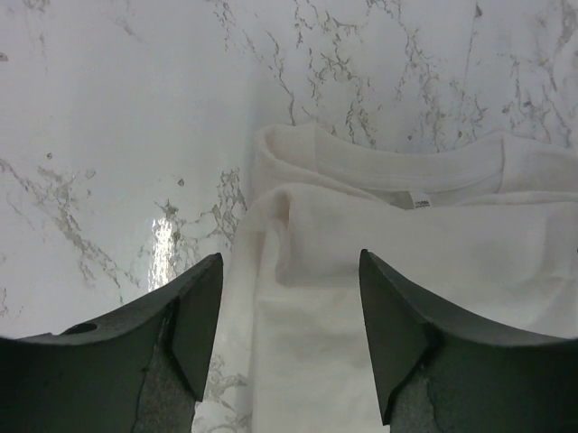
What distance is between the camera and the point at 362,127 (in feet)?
0.781

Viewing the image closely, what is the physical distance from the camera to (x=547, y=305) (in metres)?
0.232

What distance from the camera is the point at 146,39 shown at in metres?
0.215

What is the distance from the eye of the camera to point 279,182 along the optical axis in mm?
217

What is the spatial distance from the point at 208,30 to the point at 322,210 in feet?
0.440

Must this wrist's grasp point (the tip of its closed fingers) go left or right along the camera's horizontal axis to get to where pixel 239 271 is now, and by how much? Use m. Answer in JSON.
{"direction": "left", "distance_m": 0.035}

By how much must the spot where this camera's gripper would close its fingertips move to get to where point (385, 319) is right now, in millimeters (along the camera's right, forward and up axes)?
(29, -44, -12)

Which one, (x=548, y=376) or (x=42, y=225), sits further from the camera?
(x=42, y=225)

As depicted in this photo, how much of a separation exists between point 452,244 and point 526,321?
8.0cm

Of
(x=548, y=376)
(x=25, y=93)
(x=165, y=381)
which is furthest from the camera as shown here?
(x=25, y=93)

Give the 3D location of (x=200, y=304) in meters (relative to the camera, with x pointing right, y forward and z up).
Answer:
(-0.029, 0.110, -0.027)

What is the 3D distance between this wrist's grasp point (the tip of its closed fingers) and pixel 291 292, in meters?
0.069

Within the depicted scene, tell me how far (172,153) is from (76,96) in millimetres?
65

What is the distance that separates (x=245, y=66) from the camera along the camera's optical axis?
0.735 ft

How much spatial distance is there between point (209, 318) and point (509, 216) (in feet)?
0.658

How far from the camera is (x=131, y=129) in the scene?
219 mm

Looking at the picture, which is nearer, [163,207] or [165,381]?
[165,381]

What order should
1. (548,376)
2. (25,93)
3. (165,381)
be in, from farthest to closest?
1. (25,93)
2. (165,381)
3. (548,376)

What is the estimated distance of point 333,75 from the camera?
23.2 cm

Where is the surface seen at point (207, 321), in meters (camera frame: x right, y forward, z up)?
(-0.029, 0.118, -0.035)

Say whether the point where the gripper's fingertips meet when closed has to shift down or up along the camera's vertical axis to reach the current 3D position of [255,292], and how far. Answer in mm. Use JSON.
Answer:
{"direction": "down", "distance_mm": 28}

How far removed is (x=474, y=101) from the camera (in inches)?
9.69

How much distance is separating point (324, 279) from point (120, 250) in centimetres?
13.1

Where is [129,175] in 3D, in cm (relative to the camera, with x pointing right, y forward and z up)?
(-10.4, 22.2, 2.6)

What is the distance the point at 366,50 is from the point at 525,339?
0.700 ft

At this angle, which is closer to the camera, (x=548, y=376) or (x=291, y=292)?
(x=548, y=376)

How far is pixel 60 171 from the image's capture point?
21.7 centimetres
